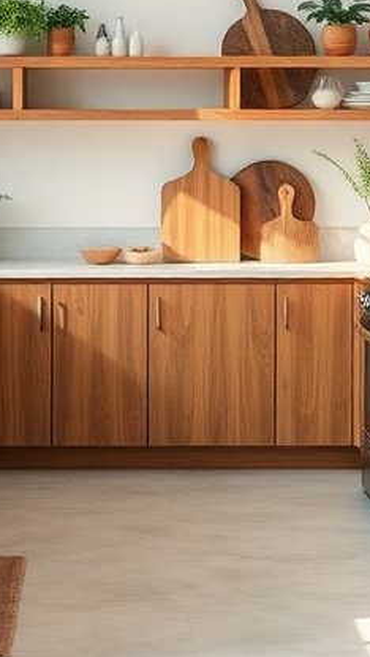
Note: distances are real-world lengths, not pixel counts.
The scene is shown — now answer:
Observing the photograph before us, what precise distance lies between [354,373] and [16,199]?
1659 mm

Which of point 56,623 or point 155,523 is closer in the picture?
point 56,623

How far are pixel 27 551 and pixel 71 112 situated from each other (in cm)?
199

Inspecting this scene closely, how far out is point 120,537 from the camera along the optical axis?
5.30 metres

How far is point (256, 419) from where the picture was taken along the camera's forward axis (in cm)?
620

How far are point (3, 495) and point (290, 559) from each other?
1343 millimetres

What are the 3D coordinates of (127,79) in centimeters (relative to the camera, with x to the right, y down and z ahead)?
(-25, -109, 654)

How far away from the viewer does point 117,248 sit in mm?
6435

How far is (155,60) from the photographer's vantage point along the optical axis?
245 inches

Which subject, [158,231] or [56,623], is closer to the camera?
[56,623]

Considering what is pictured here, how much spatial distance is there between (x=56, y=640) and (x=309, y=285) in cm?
229

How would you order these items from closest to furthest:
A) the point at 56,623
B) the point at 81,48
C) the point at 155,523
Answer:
the point at 56,623
the point at 155,523
the point at 81,48

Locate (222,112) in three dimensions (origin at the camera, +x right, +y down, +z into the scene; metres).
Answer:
(0.16, -0.91, 6.29)

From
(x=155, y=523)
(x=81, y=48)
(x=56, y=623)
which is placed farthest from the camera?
(x=81, y=48)

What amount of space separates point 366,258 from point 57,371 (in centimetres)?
139

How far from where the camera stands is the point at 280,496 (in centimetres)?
589

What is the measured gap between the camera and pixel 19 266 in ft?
20.8

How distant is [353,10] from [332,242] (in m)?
1.04

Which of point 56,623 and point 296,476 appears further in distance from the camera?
point 296,476

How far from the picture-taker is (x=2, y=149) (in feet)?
21.5

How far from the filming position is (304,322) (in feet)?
20.1

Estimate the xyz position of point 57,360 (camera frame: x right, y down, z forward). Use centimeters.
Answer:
(-51, 13, 612)

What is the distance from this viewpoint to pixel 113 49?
6.29 m
